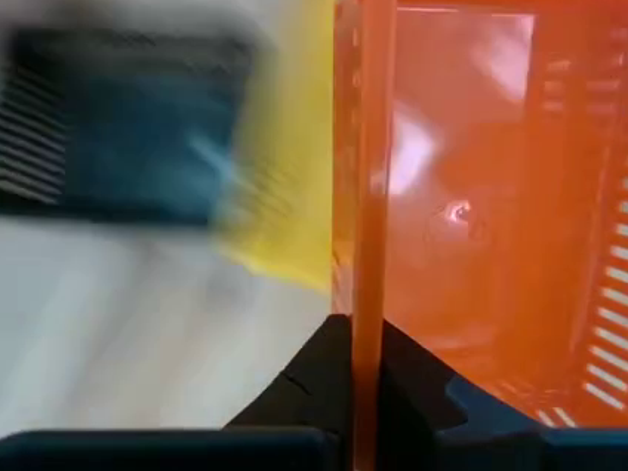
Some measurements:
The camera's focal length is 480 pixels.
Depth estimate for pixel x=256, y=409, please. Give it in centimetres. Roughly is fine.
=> About 6 centimetres.
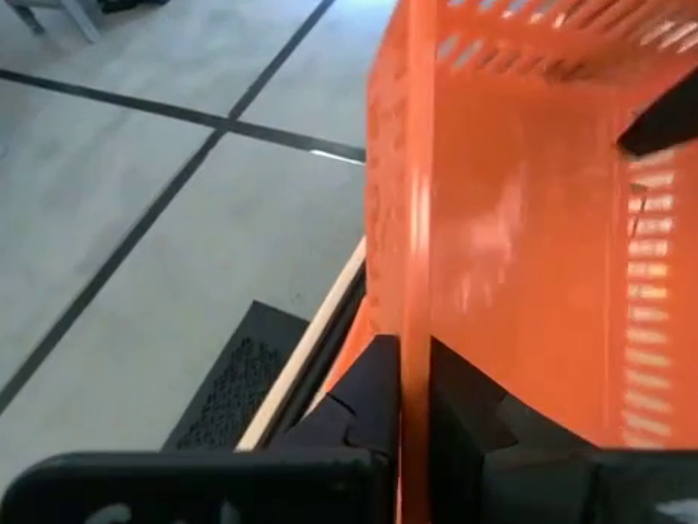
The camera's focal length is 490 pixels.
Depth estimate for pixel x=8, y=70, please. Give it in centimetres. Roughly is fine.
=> About 307 centimetres.
